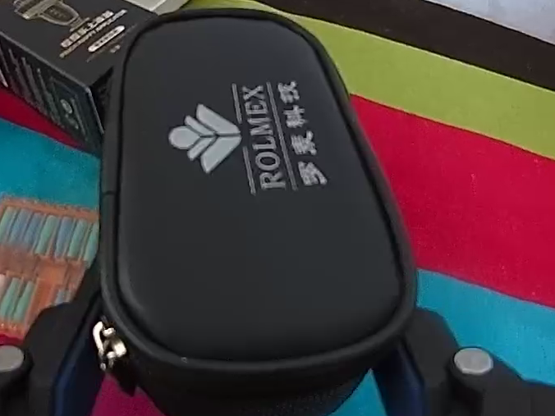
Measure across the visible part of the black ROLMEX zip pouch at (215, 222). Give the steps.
Actual span ≈ 5.5 cm
Edges: (99, 222), (402, 222)
Apparent span = 402 − 99 = 303 px
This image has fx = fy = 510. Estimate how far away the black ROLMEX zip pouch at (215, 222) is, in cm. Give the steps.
Depth = focal length × actual span / apparent span = 510 × 5.5 / 303 = 9.3 cm
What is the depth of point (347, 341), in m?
0.073
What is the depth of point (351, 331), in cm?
7.3
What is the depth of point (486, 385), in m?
0.067
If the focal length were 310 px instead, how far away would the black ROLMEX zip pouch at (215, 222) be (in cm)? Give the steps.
Depth = focal length × actual span / apparent span = 310 × 5.5 / 303 = 5.6 cm
